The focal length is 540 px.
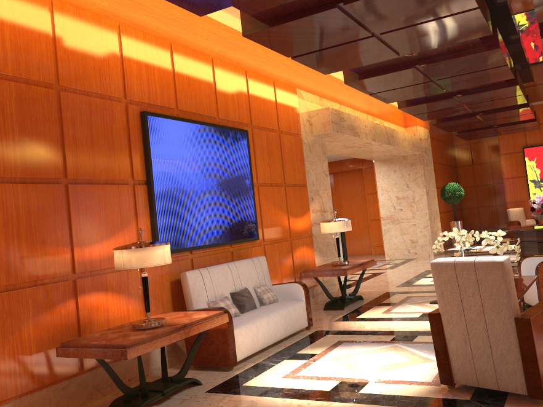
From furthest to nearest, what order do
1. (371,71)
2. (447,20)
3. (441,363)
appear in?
(371,71) → (447,20) → (441,363)

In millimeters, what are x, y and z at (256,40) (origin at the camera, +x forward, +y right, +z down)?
(5754, -164, -1735)

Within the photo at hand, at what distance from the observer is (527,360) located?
3518mm

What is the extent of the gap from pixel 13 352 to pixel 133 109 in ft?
8.18

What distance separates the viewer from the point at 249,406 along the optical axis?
161 inches

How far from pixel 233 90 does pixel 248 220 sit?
1708 mm

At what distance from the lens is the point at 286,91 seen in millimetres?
8453

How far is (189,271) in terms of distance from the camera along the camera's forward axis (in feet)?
18.1

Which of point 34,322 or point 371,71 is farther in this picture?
point 371,71

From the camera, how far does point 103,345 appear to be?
154 inches

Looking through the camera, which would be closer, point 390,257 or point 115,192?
point 115,192

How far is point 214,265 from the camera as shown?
629 cm

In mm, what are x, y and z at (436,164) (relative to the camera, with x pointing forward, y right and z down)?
(17604, 5336, -1262)

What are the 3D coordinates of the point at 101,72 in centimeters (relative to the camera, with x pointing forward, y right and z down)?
(503, -158, -122)

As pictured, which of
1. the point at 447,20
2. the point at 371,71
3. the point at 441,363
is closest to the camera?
the point at 441,363

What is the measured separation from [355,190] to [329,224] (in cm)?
948

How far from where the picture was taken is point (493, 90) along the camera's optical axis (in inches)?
387

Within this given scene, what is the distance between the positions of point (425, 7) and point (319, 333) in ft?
12.2

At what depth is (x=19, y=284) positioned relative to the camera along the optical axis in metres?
4.10

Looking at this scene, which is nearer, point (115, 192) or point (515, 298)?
point (515, 298)

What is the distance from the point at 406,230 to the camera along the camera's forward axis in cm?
1472

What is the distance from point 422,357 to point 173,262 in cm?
259

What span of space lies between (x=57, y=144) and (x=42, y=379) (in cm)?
186
